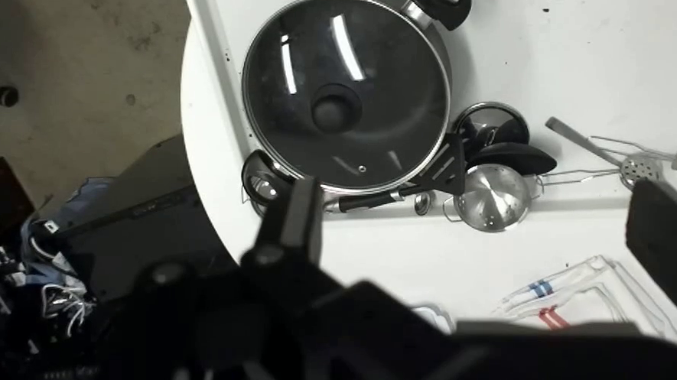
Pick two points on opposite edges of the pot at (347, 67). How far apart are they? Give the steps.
True size ≈ 23.8 cm
Edge pixels: (249, 49), (450, 89)
Apparent size = √((450 − 249)² + (89 − 49)²) = 205 px
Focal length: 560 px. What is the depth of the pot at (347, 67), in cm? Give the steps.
Distance from the camera = focal length × true size / apparent size = 560 × 23.8 / 205 = 65.0 cm
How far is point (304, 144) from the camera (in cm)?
72.0
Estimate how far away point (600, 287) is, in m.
0.81
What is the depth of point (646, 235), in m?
0.15
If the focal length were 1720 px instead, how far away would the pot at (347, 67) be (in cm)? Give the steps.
Distance from the camera = focal length × true size / apparent size = 1720 × 23.8 / 205 = 199.7 cm
